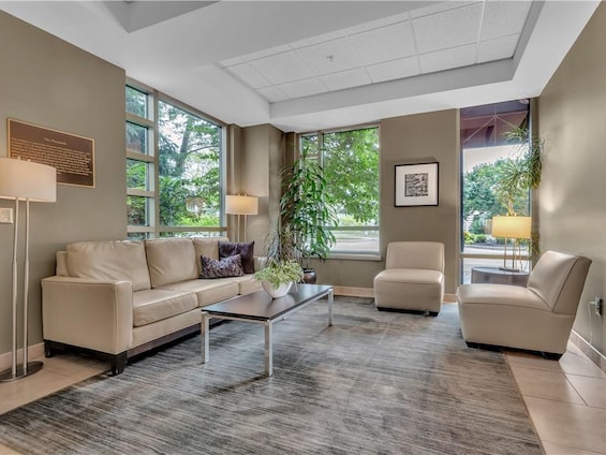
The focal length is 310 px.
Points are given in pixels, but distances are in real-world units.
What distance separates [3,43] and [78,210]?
4.59ft

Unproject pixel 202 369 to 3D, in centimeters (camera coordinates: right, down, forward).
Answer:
(-76, 107, 239)

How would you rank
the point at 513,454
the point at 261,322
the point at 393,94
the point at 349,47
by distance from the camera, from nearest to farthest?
the point at 513,454
the point at 261,322
the point at 349,47
the point at 393,94

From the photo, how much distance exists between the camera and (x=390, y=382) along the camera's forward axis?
6.94 ft

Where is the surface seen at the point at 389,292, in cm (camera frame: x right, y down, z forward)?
(110, 81, 383)

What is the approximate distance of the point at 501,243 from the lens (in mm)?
4218

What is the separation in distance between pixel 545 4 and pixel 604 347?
8.64 ft

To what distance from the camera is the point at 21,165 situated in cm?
230

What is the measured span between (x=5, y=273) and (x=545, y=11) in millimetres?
4730

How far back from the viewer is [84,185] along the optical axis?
309 centimetres

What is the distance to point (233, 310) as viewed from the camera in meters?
2.48

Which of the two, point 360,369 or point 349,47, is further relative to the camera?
point 349,47

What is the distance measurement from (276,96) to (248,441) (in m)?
4.25

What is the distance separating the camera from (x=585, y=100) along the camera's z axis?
2586 mm

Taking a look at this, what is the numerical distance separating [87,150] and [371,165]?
12.3 ft

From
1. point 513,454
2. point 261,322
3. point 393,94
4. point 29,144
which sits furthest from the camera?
point 393,94

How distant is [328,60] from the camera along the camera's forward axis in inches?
139

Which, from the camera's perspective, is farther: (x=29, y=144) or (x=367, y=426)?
(x=29, y=144)

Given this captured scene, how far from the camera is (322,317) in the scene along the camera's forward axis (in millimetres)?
3717

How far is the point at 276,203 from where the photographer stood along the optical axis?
17.7ft

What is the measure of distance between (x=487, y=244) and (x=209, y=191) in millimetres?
4220

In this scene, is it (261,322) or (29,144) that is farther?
(29,144)

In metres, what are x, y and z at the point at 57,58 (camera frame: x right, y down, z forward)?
(-2.19, -1.51, 2.89)
